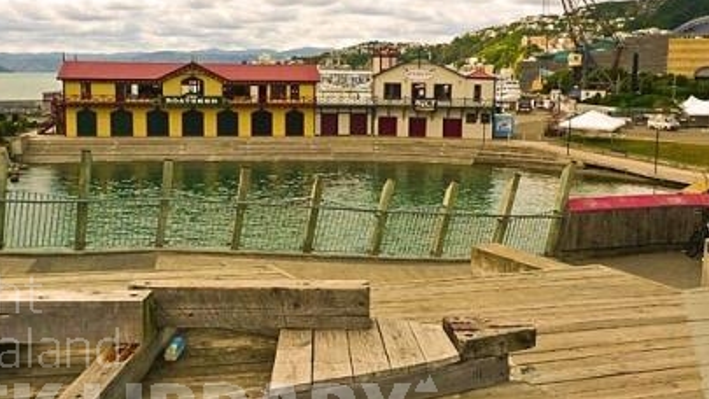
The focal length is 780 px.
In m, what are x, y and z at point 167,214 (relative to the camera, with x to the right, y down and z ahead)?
(-3.06, 0.24, 12.67)

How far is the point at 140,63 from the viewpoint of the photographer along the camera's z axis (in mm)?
68037

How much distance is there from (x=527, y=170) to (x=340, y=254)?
45117mm

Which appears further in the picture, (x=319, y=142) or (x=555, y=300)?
(x=319, y=142)

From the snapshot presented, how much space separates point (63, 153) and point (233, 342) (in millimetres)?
56935

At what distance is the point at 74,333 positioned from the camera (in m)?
4.47

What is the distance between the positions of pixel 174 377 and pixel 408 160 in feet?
188

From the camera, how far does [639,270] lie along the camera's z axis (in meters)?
13.5

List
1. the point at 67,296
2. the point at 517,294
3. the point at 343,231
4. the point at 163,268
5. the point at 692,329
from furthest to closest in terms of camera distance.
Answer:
the point at 343,231, the point at 163,268, the point at 517,294, the point at 692,329, the point at 67,296

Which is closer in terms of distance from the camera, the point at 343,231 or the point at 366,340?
the point at 366,340

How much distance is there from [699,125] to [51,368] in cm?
8111

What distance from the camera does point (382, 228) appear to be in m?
13.5

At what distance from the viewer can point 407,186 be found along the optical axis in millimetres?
49805

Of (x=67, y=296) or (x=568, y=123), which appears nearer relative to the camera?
(x=67, y=296)

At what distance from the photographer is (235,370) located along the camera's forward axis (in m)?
4.73

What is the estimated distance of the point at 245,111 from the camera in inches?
2590

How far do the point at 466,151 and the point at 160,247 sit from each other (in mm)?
51678

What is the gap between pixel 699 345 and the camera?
6083 mm

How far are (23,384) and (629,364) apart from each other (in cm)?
395

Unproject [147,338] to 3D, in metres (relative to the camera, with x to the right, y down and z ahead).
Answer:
(-1.20, 0.81, 4.55)

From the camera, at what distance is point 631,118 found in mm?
80760

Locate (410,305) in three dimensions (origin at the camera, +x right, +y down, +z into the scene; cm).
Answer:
(51, 97, 724)

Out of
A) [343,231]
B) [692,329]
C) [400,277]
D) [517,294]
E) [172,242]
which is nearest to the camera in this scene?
[692,329]
